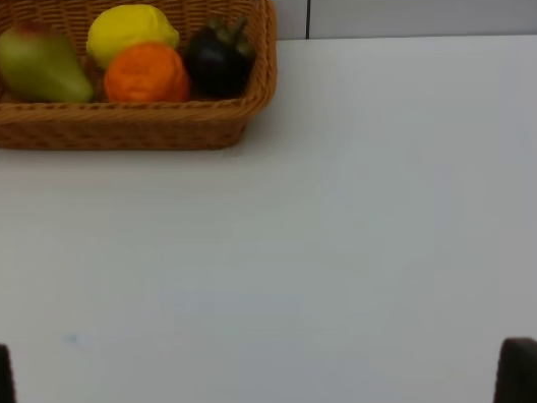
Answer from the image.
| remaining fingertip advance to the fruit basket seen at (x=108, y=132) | 42.0 cm. |
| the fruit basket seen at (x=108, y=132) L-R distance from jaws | 11.5 cm left. |
